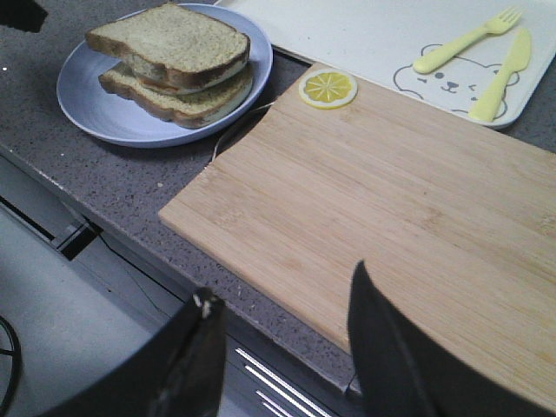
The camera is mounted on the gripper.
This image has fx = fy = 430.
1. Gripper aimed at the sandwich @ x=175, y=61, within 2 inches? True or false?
False.
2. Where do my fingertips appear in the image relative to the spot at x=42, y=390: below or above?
Above.
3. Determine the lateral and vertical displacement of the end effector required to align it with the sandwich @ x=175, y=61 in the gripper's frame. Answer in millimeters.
Left by 97 millimeters; up by 51 millimeters.
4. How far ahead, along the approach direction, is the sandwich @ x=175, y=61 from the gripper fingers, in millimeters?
311 millimeters.
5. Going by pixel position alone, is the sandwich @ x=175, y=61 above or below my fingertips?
Above.
